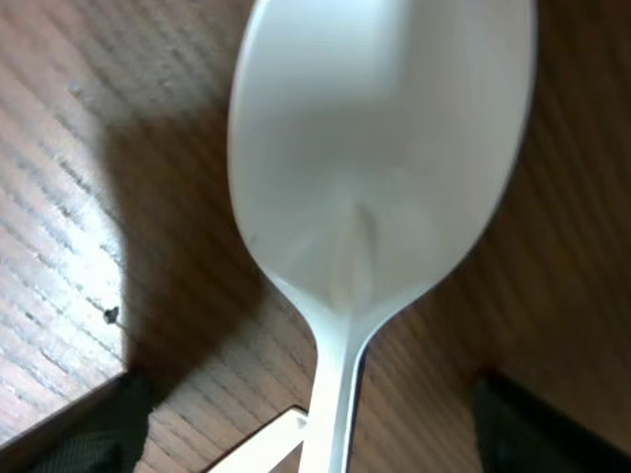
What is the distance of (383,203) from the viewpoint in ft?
0.236

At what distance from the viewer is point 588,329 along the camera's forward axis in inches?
3.46

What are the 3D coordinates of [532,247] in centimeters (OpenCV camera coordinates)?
(3.8, 0.2, 7.8)

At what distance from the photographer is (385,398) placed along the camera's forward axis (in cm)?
9.7

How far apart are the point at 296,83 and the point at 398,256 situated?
0.111 ft

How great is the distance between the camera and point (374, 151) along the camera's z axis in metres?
0.067

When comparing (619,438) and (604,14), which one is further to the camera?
(619,438)

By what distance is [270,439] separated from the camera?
0.102 m

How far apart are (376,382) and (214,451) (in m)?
0.044

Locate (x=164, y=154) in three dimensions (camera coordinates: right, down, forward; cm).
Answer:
(-2.4, -1.3, 6.9)

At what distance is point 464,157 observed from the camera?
67mm

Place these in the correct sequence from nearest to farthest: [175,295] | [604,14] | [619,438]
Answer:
[604,14], [175,295], [619,438]

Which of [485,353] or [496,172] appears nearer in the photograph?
[496,172]

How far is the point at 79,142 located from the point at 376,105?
4.6cm

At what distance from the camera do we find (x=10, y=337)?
3.43 inches

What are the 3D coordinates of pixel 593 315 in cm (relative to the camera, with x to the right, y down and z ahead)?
(5.4, 1.5, 8.6)

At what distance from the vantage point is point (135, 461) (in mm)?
91

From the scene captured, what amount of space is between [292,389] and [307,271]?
0.032 meters

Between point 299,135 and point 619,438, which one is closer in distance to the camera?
point 299,135

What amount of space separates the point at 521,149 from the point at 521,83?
0.011 metres

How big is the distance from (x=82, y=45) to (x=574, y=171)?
7.7cm

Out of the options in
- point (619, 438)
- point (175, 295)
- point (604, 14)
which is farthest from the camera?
point (619, 438)

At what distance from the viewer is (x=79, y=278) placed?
0.264 ft
